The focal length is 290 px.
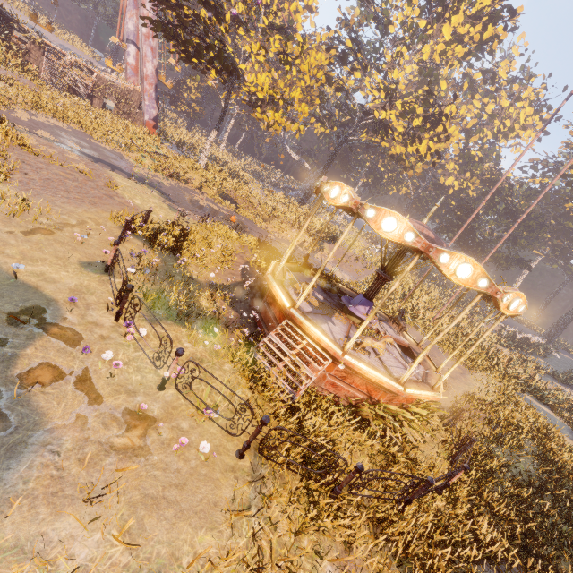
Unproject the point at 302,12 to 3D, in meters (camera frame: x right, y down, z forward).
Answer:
(1.22, -21.32, 22.33)

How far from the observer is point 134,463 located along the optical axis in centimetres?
432

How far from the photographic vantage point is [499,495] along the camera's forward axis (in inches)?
340

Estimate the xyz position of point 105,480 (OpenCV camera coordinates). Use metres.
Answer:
(-2.51, 2.68, 3.96)

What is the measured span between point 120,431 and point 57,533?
1397mm

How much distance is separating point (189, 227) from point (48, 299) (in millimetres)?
7433

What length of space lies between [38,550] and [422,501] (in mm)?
7976

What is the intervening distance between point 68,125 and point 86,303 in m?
21.0

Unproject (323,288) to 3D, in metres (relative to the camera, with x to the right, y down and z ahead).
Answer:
(1.58, 0.10, 12.18)

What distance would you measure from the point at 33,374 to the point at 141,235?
6806 millimetres

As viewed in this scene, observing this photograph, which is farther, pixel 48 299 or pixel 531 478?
pixel 531 478

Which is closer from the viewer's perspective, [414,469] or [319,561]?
[319,561]

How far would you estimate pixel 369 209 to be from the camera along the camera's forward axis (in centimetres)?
727

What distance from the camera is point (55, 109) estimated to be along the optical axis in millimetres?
20609

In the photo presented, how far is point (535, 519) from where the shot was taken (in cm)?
805

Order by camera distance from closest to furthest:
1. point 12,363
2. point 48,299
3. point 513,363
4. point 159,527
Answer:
point 159,527 → point 12,363 → point 48,299 → point 513,363

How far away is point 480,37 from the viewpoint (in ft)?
103

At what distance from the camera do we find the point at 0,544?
118 inches

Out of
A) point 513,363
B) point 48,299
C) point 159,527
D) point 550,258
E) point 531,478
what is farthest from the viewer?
point 550,258

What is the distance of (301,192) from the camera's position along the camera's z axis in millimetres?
73312

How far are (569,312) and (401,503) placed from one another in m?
46.1

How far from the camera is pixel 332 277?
49.2 ft

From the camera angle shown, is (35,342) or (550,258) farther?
(550,258)
